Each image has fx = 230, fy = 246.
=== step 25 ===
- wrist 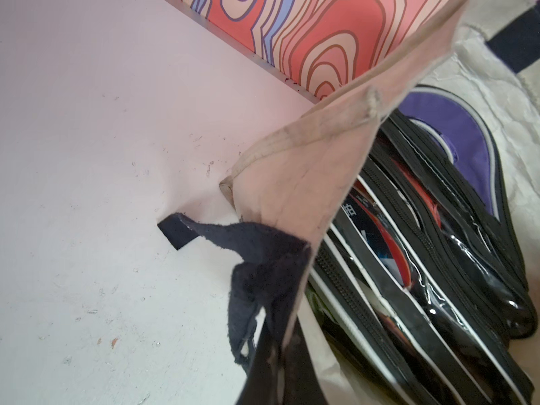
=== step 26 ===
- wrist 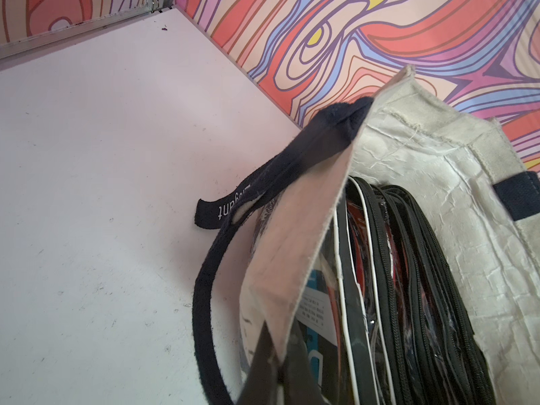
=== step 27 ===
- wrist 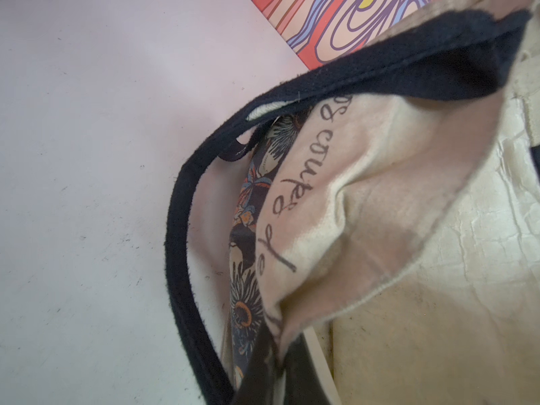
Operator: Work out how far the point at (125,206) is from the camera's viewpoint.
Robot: 18.7 centimeters
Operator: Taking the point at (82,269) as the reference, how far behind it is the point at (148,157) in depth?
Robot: 4.9 centimeters
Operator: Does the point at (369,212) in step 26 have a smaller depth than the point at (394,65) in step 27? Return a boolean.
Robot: false
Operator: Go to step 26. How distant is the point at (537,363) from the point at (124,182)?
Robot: 45.4 centimeters
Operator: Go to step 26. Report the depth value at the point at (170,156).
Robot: 29.9 centimeters
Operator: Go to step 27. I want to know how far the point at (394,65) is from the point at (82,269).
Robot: 21.3 centimeters
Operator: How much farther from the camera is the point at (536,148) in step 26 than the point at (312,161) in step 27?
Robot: 32.5 centimeters
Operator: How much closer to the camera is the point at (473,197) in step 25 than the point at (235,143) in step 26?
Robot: 16.3 centimeters
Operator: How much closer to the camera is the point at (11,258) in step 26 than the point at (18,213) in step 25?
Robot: 3.8 centimeters
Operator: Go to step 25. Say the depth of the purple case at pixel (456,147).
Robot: 21.9 centimeters
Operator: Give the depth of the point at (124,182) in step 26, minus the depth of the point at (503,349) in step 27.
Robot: 6.4 centimeters
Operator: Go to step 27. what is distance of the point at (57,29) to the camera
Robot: 20.3 centimeters
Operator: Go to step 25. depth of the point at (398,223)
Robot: 17.9 centimeters
